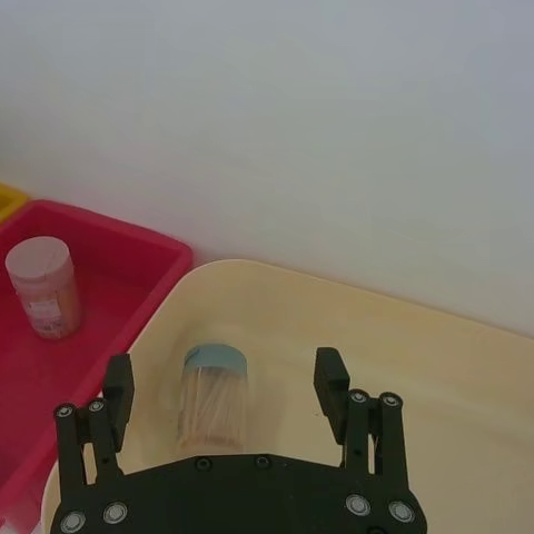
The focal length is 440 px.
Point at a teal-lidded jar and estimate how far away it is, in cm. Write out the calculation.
Location: (213, 389)
Opposite edges: (180, 397), (247, 401)
Apparent size = √((247 − 180)² + (401 − 397)²) = 67 px
True size ≈ 5.0 cm
Depth = focal length × true size / apparent size = 440 × 5.0 / 67 = 32.8 cm
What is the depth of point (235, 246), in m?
0.373
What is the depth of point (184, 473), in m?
0.112
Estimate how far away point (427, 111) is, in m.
0.250
